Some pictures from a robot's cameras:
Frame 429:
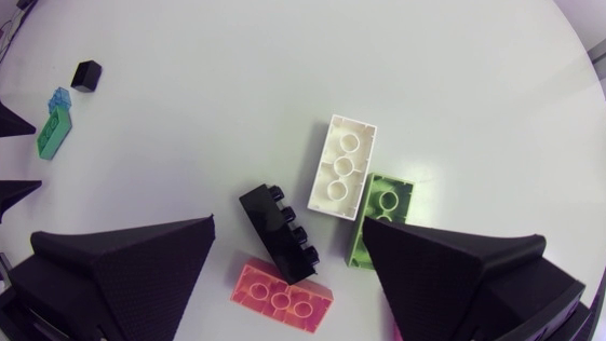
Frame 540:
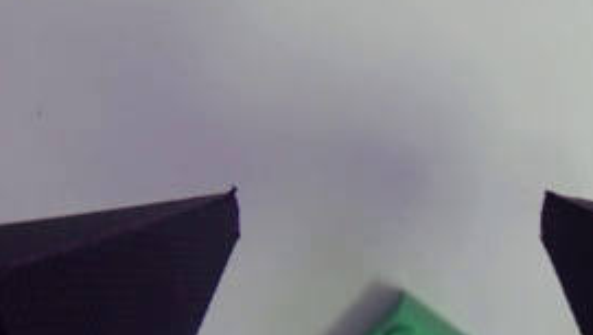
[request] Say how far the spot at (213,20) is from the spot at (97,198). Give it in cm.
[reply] 9.6
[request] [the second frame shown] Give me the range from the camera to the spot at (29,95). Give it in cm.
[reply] 22.5
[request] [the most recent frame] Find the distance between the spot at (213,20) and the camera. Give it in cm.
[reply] 18.6
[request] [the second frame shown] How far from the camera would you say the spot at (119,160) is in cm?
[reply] 20.7
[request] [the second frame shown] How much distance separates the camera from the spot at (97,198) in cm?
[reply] 21.4
